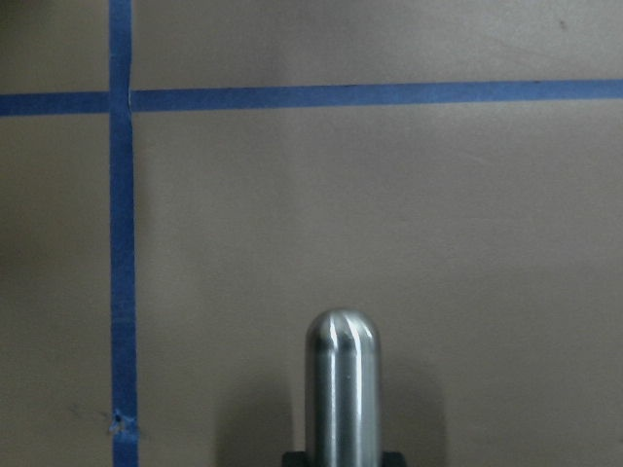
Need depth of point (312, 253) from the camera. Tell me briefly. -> Its depth is about 19.1 cm.
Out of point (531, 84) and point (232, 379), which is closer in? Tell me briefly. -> Point (232, 379) sits closer.
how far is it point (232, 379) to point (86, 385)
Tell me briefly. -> 5.7 cm or so.
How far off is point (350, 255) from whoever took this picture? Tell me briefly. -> I'd estimate 19.2 cm.
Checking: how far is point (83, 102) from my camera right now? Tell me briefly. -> Looks like 19.3 cm.
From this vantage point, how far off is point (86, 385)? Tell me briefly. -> The depth is 17.9 cm.
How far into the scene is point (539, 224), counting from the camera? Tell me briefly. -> That's 20.1 cm.
